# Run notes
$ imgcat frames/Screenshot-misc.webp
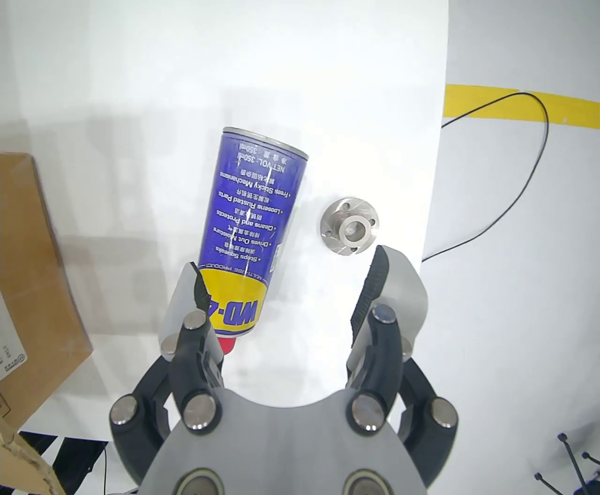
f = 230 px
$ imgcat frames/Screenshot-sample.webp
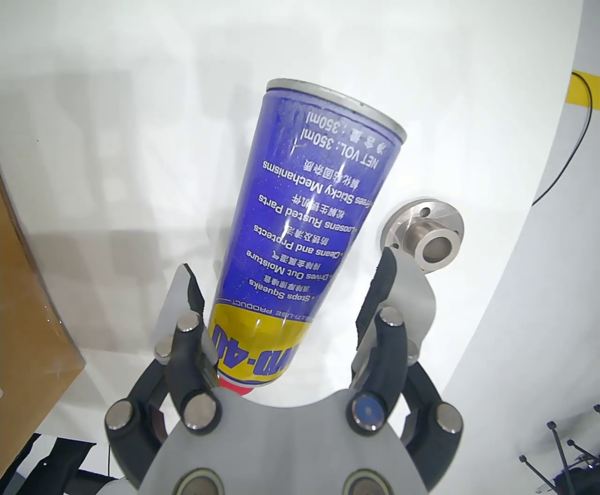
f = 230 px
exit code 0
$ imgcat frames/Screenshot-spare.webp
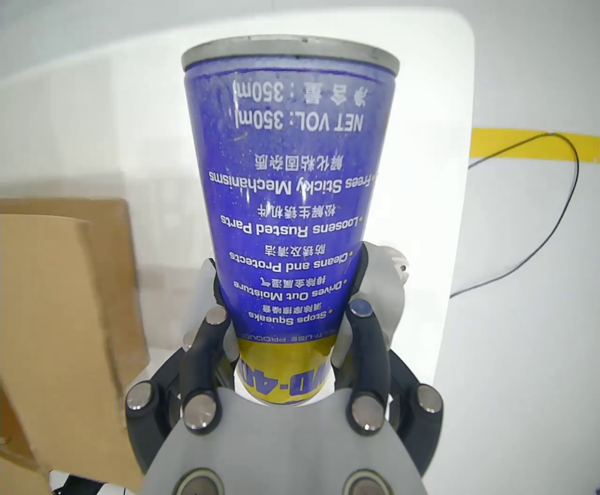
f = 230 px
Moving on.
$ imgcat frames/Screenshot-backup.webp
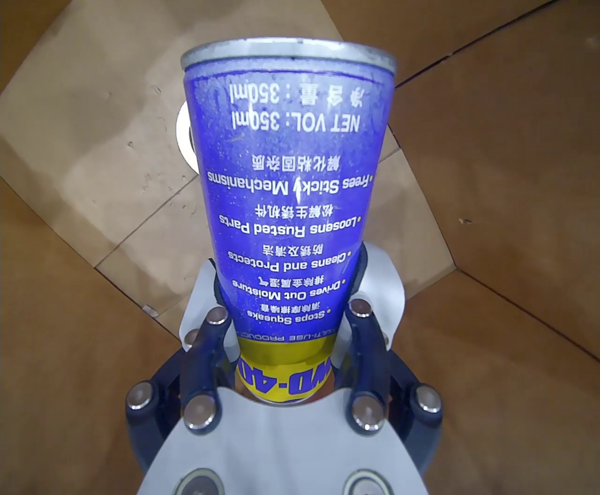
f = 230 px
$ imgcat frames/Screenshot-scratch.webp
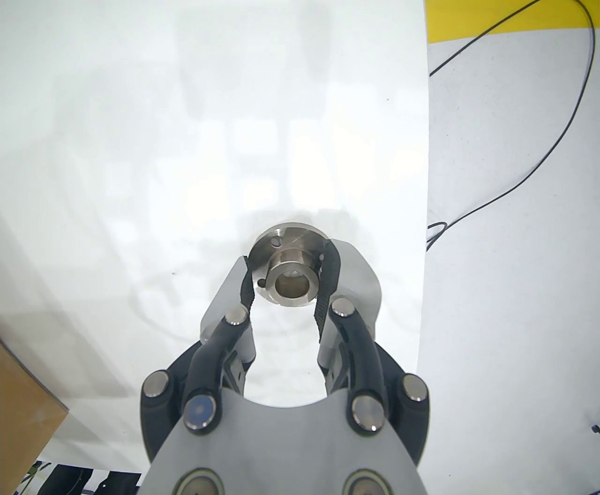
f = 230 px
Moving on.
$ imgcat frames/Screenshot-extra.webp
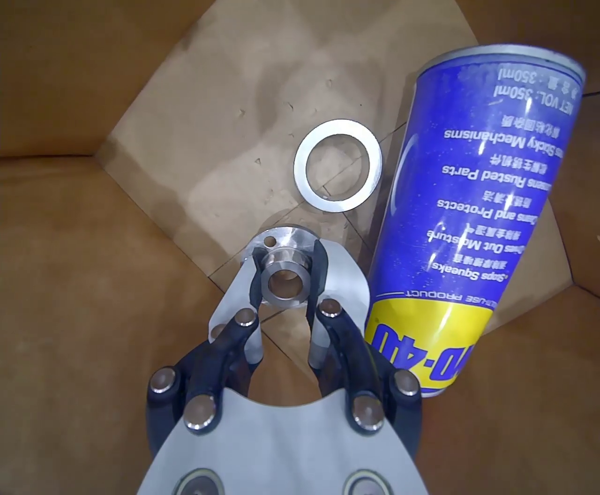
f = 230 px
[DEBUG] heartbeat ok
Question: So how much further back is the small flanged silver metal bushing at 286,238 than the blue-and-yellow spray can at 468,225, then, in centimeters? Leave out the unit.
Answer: 4.3

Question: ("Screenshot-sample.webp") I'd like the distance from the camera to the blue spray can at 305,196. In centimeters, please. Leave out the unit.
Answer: 9.2

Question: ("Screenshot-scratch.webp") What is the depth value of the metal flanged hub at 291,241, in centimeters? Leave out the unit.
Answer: 11.5

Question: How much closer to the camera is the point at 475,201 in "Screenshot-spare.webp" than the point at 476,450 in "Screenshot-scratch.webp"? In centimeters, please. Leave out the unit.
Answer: 51.5

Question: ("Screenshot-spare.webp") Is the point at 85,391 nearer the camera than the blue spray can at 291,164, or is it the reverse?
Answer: blue spray can at 291,164

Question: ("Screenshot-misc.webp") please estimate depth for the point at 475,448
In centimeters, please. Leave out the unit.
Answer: 113.7

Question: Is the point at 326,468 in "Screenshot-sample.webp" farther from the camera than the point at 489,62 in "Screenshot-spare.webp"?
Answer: No

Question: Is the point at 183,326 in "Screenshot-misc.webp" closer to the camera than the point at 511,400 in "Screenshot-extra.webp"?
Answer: Yes

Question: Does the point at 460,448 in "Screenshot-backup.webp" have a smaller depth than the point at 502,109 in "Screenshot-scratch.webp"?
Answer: Yes

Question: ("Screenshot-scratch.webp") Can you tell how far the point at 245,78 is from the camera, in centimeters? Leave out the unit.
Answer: 10.3

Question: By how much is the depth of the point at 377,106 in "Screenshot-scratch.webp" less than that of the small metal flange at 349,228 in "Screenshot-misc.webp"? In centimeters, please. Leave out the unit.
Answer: 10.6

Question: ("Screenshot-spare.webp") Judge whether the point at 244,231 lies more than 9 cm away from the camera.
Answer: No

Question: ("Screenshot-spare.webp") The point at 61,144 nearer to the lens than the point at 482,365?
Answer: Yes

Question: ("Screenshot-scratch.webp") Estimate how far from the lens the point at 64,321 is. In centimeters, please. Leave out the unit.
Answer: 17.9

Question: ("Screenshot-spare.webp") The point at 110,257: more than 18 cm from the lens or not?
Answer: Yes

